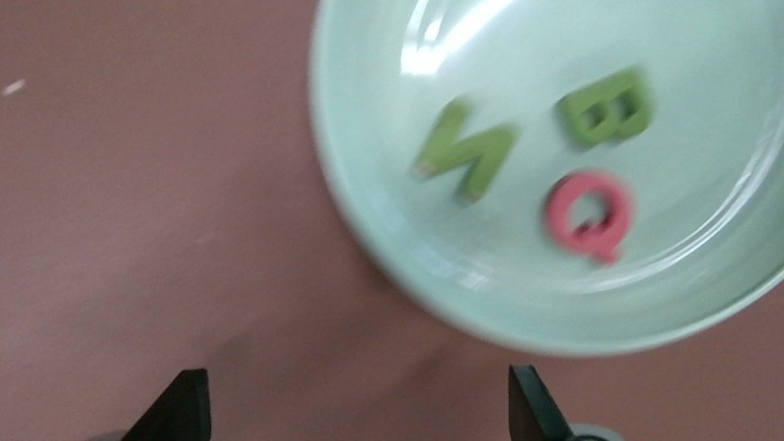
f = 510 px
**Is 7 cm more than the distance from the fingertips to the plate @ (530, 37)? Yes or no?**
no

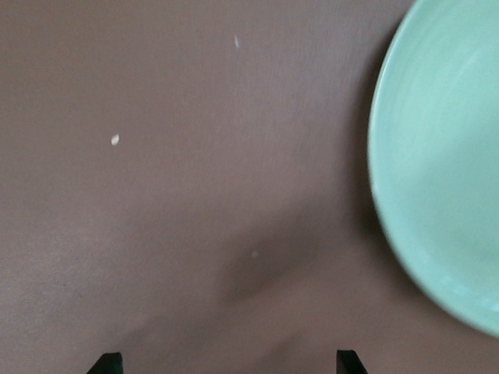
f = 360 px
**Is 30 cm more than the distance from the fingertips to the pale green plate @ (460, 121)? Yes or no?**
yes

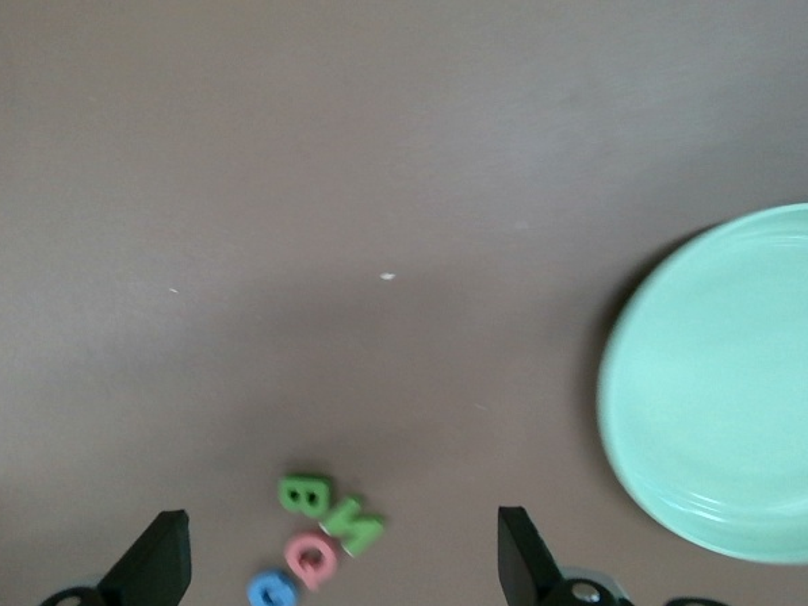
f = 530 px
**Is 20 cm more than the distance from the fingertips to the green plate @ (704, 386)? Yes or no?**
no

